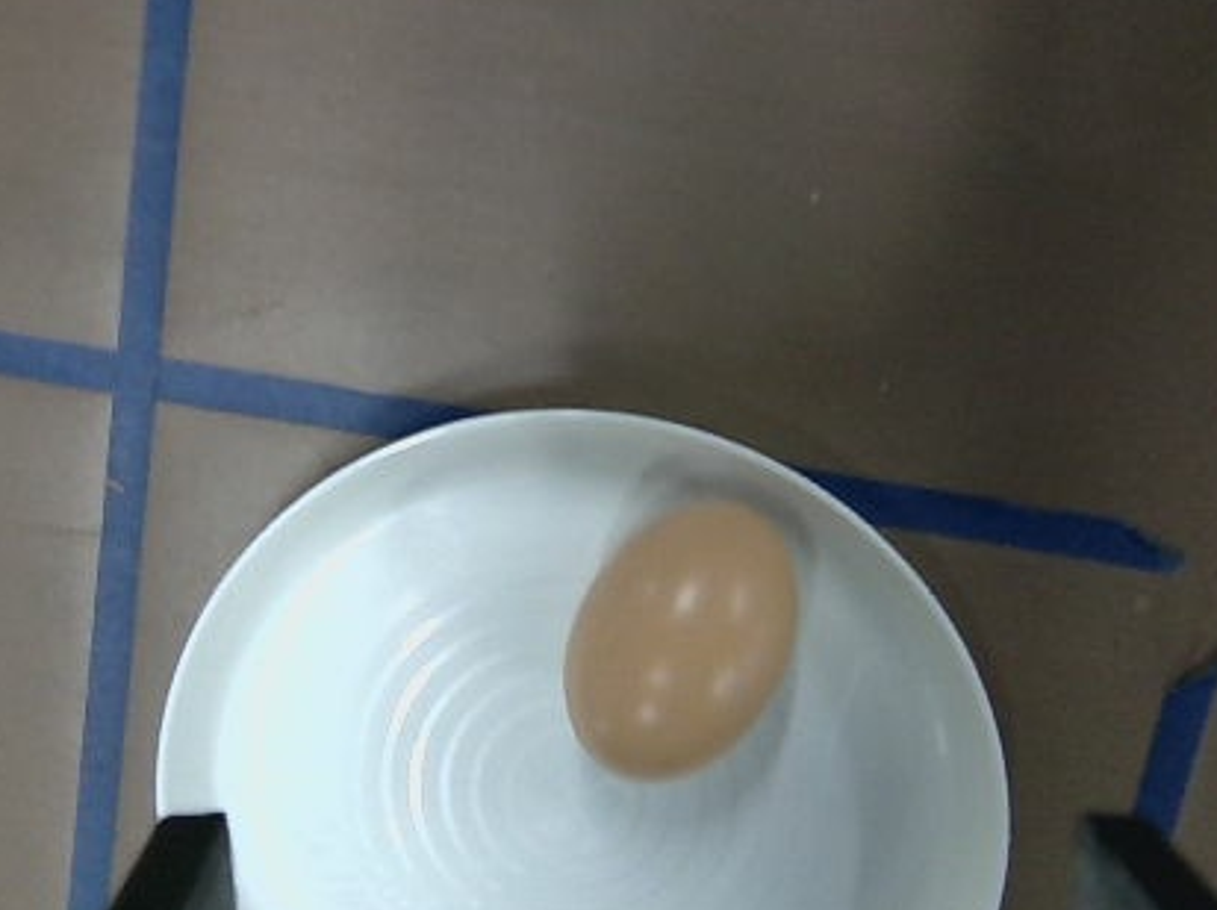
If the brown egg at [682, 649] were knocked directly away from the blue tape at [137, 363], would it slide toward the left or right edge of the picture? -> right
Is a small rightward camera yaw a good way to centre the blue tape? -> no
